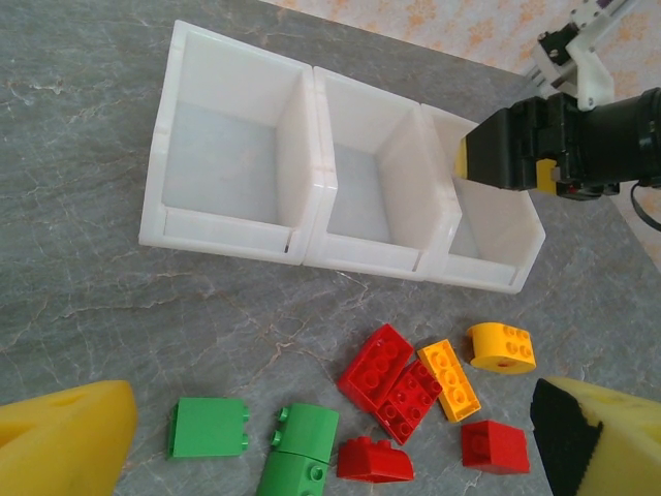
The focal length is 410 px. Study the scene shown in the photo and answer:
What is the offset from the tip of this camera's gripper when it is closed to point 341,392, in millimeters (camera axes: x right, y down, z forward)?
(11, 76, 219)

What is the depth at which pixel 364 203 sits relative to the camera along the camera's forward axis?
1.386ft

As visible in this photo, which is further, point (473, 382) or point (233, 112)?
point (233, 112)

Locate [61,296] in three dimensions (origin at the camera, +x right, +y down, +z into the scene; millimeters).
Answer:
(-173, 31, 263)

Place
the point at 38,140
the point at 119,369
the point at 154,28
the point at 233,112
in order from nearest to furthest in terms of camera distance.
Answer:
the point at 119,369, the point at 38,140, the point at 233,112, the point at 154,28

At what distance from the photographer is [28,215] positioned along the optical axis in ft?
0.916

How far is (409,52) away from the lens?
64.5 centimetres

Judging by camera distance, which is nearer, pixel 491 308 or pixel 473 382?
pixel 473 382

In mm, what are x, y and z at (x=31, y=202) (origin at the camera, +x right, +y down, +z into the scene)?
(-208, -33, 285)

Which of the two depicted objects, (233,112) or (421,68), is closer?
(233,112)

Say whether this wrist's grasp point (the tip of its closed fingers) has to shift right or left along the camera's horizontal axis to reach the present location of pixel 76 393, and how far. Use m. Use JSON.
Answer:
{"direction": "left", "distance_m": 0.053}

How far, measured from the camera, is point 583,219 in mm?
615

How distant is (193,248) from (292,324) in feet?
0.320

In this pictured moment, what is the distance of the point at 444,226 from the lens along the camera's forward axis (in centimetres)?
35.2

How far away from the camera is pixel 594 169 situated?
0.921ft

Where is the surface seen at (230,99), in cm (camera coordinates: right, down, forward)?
(-9.0, -14.2, 38.6)

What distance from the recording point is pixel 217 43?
1.098ft

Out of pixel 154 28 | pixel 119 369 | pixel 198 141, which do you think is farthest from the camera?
pixel 154 28

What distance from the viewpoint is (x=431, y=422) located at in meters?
0.333

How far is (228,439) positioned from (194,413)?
25 millimetres

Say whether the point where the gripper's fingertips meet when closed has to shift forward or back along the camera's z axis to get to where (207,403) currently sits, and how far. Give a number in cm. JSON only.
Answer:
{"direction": "forward", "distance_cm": 14.6}

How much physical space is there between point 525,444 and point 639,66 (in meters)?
0.720

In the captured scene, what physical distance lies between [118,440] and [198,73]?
0.340 meters

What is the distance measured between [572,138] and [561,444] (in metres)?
0.261

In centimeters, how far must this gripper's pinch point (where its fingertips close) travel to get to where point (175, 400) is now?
20.5

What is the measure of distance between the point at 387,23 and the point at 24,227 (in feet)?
1.956

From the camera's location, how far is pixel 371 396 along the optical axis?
30.6 centimetres
